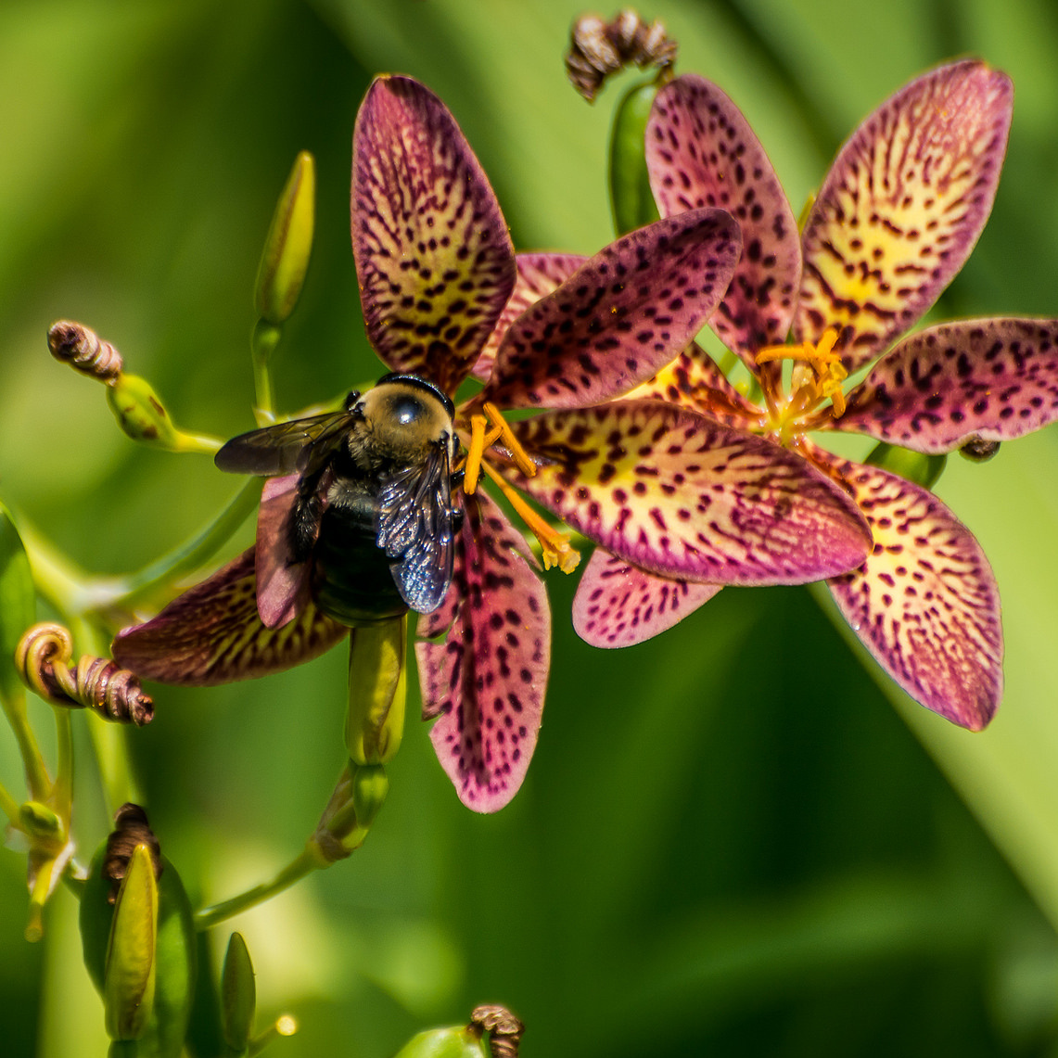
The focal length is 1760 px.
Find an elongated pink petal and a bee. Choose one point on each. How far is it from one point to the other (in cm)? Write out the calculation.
Elongated pink petal: at (693, 496), depth ≈ 15.4 cm
Bee: at (367, 496), depth ≈ 15.1 cm
Gap in the image plane ≈ 2.8 cm
Depth gap = 15.4 - 15.1 = 0.3 cm
Straight-line distance = √(gap in the image plane² + depth gap²) = √(2.8² + 0.3²) = 2.8 cm
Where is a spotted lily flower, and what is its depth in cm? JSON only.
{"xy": [548, 452], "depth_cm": 16.2}
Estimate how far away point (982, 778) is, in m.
0.23
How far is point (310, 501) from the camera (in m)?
0.15
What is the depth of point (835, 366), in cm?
17.1
